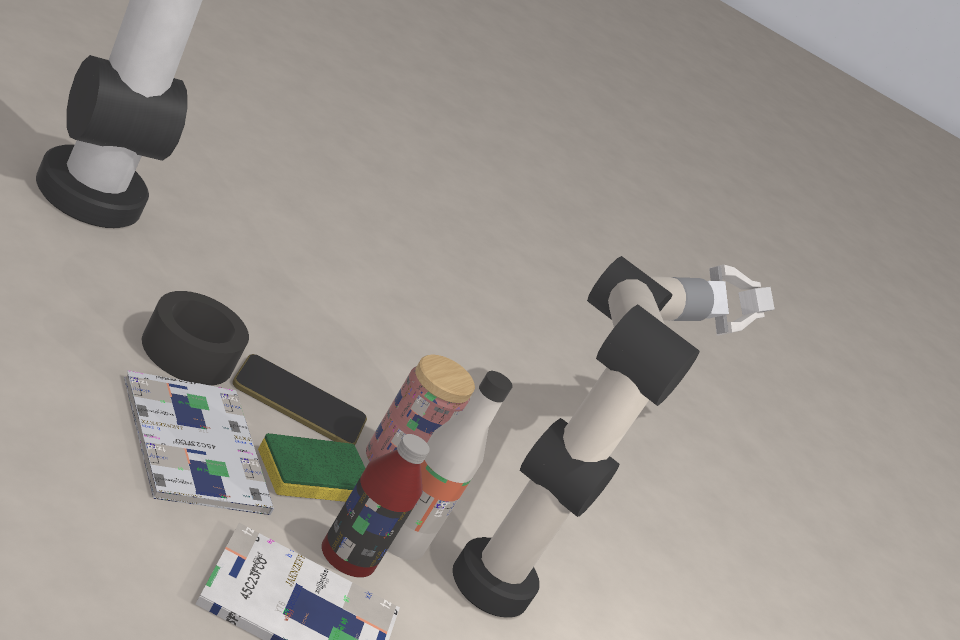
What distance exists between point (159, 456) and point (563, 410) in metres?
0.675

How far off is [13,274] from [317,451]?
1.302 feet

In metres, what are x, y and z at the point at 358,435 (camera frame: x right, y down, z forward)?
(-0.141, 0.134, 1.800)

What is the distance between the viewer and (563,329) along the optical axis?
230.1 centimetres

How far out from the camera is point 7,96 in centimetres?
205.7

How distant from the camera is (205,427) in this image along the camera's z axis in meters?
1.667

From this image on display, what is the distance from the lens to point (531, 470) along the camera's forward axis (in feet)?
5.257

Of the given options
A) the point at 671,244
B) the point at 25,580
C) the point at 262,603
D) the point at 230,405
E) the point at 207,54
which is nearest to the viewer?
the point at 25,580

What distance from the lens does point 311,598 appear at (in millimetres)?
1525

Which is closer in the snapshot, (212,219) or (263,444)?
(263,444)

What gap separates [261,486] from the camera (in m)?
1.632

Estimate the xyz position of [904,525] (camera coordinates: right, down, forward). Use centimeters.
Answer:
(63.4, 30.7, 232.5)

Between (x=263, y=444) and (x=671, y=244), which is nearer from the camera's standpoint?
(x=263, y=444)

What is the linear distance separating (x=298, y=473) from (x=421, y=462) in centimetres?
16.9

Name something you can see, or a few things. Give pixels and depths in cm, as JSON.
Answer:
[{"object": "book", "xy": [196, 444], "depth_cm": 163.6}, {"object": "block", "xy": [756, 300], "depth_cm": 202.3}]

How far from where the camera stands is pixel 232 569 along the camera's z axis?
150.3cm

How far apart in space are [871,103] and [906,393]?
6.090 ft

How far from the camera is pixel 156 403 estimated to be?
5.444ft
